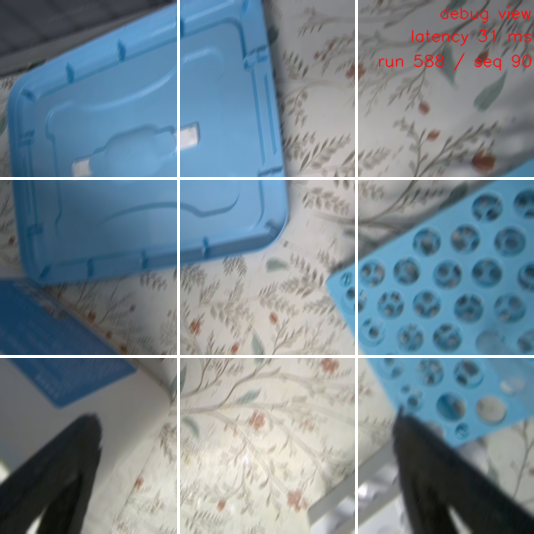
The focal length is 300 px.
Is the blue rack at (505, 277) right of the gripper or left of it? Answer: right
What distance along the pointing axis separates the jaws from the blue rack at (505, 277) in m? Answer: 0.099
